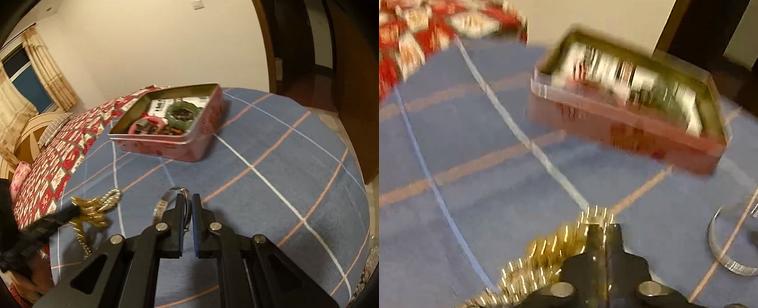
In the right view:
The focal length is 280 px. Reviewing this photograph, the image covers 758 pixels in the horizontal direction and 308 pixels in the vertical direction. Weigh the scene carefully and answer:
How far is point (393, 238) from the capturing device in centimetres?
15.0

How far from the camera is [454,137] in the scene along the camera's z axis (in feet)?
0.741

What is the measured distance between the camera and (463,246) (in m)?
0.165

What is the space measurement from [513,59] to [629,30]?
1162 mm

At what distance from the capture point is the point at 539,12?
4.339 feet

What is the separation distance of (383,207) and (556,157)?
146 millimetres

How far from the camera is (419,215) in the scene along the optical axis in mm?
169

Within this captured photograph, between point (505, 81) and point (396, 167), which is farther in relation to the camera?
point (505, 81)

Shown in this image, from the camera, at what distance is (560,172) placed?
23.0 centimetres

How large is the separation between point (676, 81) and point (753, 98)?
1.707 m

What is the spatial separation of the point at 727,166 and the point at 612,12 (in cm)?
120.9

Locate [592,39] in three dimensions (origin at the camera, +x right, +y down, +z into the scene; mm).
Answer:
(29, -150, 348)

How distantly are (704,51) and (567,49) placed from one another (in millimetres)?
2956

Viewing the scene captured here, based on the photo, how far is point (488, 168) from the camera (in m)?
0.214

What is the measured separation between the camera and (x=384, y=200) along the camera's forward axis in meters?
0.165

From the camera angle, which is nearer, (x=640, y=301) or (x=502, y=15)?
(x=640, y=301)

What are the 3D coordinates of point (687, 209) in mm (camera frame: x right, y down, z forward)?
(104, 49, 231)

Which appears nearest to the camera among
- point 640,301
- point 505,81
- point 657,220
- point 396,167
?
point 640,301

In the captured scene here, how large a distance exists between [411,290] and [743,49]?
345.7 centimetres

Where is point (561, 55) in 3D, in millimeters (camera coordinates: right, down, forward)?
(-11, -128, 353)

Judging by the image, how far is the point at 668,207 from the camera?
0.228 meters

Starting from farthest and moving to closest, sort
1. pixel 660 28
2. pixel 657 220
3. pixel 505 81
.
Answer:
pixel 660 28, pixel 505 81, pixel 657 220

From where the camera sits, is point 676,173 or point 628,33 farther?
point 628,33
